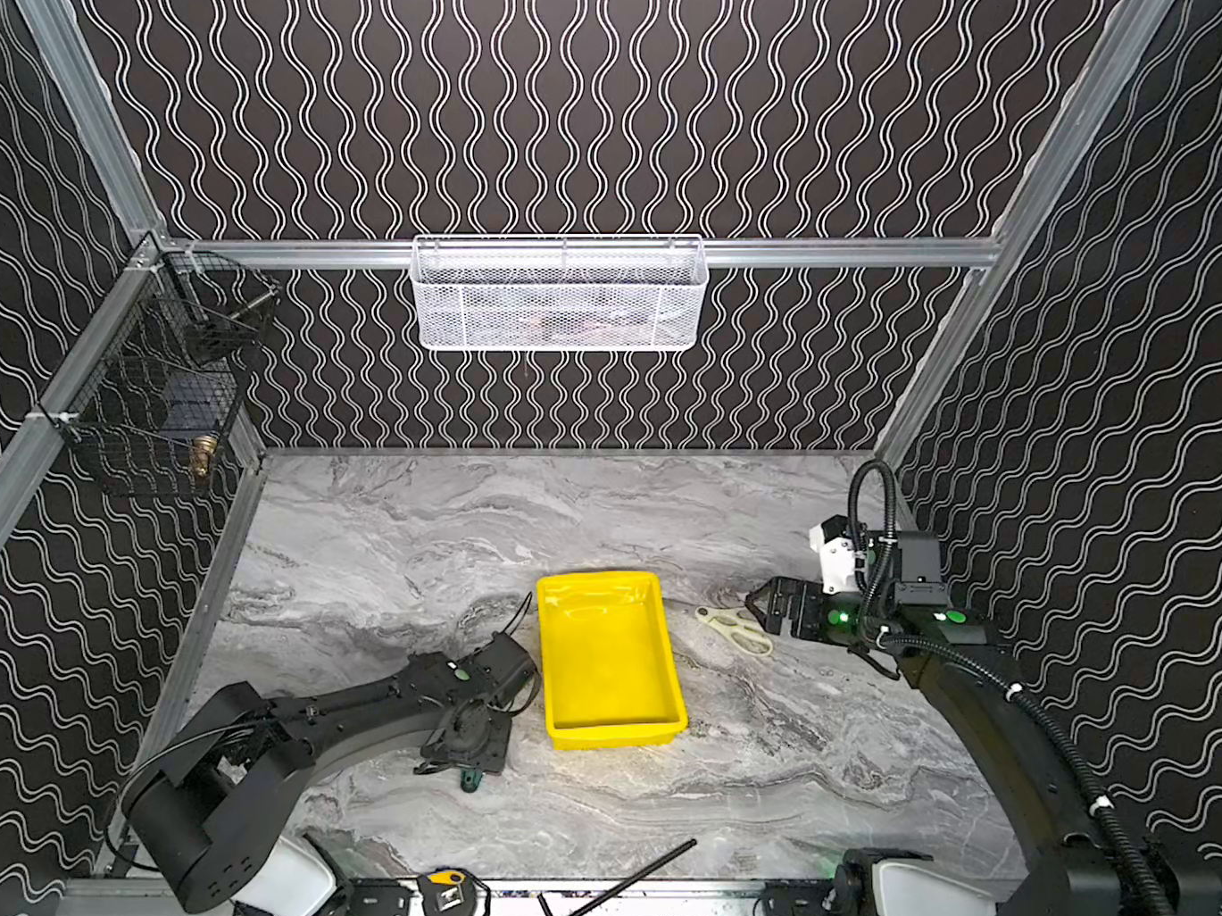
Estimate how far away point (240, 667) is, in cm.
97.8
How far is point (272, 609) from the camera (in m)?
1.024
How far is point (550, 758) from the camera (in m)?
0.882
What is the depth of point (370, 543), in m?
1.107
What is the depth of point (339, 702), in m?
0.530
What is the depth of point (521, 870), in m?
0.797
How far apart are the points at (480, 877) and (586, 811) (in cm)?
14.9
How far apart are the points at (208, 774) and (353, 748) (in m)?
0.102
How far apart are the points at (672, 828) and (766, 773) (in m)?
0.148
